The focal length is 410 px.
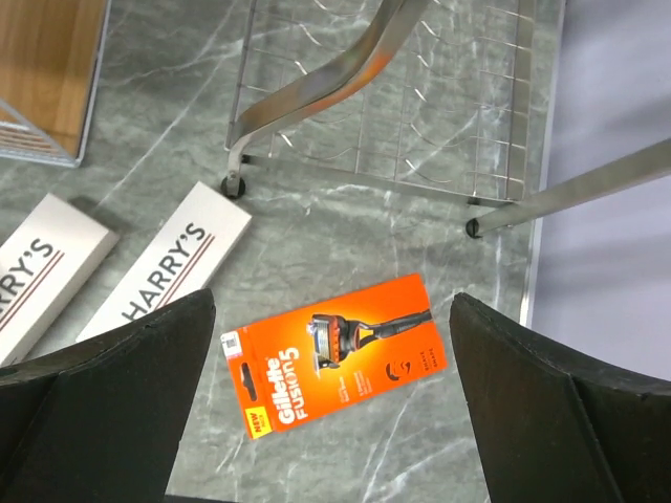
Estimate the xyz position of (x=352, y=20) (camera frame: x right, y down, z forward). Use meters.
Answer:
(0.010, -0.256, 0.457)

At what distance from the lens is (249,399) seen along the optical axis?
1.206ft

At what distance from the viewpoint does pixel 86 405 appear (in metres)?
0.08

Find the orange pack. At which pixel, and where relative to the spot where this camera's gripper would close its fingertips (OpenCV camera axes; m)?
(333, 355), offset (-0.004, 0.081, 0.236)

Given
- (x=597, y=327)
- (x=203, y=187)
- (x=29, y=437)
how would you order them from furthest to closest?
1. (x=597, y=327)
2. (x=203, y=187)
3. (x=29, y=437)

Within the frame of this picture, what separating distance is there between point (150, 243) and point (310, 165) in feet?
0.56

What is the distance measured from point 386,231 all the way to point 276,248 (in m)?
0.12

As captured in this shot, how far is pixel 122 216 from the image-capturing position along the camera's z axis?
376 mm

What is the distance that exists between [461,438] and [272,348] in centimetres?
22.7

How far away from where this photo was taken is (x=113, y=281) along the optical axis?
368 mm

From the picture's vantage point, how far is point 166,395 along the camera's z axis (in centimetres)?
11.1

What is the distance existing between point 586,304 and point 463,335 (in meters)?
0.38

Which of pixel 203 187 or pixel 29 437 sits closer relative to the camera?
pixel 29 437

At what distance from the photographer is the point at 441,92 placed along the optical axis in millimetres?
475

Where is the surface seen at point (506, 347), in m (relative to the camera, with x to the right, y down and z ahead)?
(0.038, 0.023, 0.095)

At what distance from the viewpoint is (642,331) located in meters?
0.37

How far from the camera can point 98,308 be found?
36.2 cm

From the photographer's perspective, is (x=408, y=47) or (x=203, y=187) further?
(x=408, y=47)
